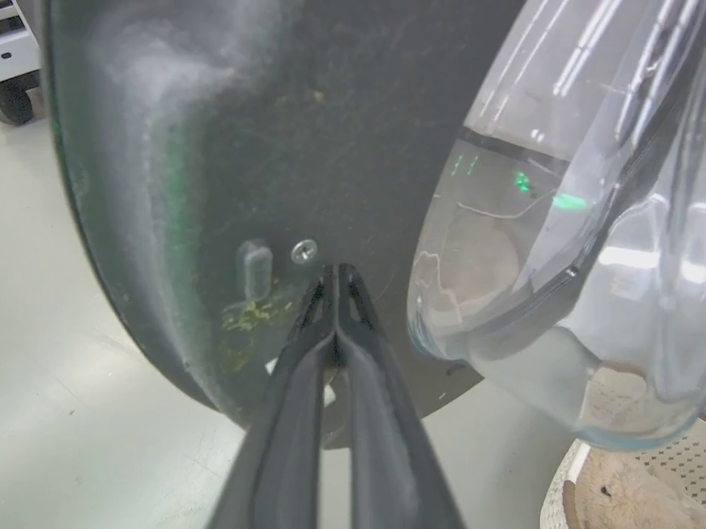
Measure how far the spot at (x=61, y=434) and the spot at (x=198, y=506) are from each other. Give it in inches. Just about 10.0 inches.
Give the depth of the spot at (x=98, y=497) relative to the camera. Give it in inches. Somewhere near 20.7 inches.
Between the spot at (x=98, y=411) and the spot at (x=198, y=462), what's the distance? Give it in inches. My estimate is 7.8 inches.
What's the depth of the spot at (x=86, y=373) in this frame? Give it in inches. It's roughly 23.2 inches from the lens.
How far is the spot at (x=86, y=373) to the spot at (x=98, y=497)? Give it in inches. I'd say 7.6 inches.
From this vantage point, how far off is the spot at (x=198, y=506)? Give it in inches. That's 20.2 inches.
